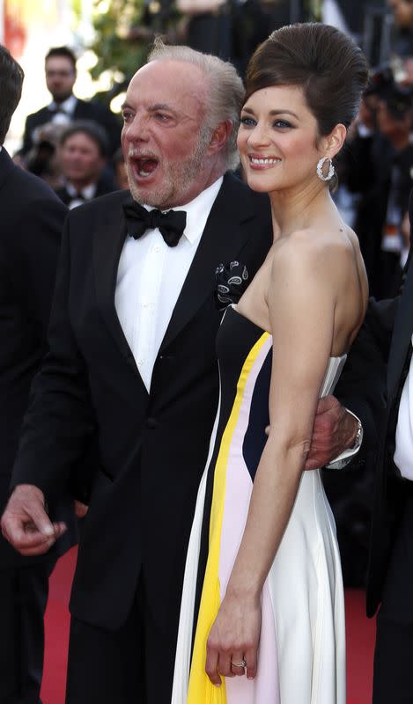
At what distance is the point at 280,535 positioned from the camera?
439 cm

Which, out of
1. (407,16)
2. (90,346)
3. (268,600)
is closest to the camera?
(268,600)

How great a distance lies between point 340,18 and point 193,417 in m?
16.3

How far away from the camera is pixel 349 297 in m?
4.62

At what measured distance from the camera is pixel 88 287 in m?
5.35

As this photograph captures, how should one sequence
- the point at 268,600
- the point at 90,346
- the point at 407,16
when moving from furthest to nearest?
the point at 407,16 → the point at 90,346 → the point at 268,600

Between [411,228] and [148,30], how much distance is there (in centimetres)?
1591

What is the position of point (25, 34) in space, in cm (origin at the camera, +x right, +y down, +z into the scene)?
(-196, -345, 2517)

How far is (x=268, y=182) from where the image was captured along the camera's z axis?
4719 millimetres

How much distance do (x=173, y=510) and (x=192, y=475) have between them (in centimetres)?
9

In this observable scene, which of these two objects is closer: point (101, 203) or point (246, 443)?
point (246, 443)

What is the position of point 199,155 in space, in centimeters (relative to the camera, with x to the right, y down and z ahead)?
(-2, -46, 545)

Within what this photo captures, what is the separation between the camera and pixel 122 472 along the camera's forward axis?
523 centimetres

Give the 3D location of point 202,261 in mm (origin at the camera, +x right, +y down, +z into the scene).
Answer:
(-8, -204, 5238)

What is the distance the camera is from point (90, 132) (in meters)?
14.8

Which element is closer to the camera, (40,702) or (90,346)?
(90,346)

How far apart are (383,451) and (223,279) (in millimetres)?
600

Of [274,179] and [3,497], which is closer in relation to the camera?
[274,179]

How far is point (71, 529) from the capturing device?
6559mm

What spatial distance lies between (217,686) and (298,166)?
3.48 feet

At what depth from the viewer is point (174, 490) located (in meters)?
5.17

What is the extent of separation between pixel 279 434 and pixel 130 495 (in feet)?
2.99

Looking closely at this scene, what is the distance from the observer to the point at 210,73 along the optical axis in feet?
18.1
